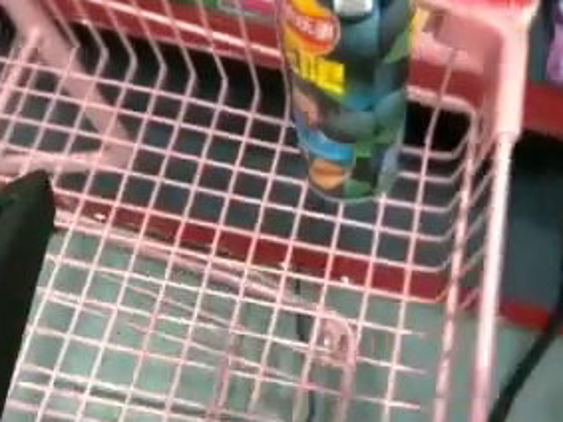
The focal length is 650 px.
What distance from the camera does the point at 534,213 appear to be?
97.1cm

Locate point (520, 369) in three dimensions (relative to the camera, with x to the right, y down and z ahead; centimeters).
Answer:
(35.1, 23.2, 94.4)

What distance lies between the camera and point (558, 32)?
0.594 meters

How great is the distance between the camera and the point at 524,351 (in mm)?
960

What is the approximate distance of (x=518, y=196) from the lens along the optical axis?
0.979 m

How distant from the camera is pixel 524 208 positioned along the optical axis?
974 mm

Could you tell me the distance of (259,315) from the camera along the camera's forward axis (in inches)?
38.56

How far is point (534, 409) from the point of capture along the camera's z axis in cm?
94.0

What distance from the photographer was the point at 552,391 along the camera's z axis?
0.947 meters

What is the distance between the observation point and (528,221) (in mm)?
968
